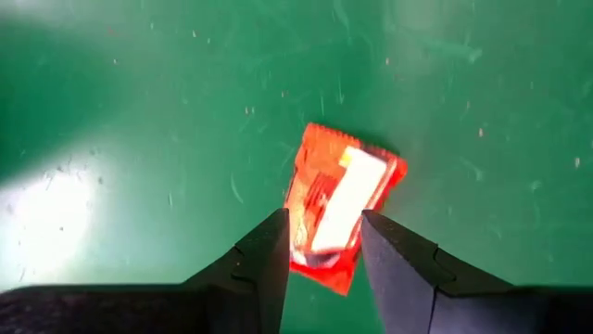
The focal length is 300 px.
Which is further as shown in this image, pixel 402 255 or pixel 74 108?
pixel 74 108

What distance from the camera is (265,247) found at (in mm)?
75

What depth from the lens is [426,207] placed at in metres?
0.166

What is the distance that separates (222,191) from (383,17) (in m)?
0.126

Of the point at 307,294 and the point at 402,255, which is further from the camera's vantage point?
the point at 307,294

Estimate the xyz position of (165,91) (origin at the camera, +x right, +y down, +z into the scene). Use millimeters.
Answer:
(-72, -42, 160)

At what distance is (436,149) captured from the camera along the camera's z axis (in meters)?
0.152

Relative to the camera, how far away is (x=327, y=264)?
0.541 ft

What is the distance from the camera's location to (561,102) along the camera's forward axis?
134 mm

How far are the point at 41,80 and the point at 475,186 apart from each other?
0.247 metres

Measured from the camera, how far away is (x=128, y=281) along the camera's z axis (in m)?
0.232

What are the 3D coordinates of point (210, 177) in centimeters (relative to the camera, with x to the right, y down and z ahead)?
(-5.3, 0.5, 17.9)

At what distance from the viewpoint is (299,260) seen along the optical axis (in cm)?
16.6

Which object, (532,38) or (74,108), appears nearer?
(532,38)

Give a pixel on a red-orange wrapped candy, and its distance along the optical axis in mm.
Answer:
(345,186), 144 mm

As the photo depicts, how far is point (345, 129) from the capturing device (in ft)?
0.506

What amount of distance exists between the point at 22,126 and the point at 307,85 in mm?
180

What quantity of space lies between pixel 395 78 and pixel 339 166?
0.049 meters
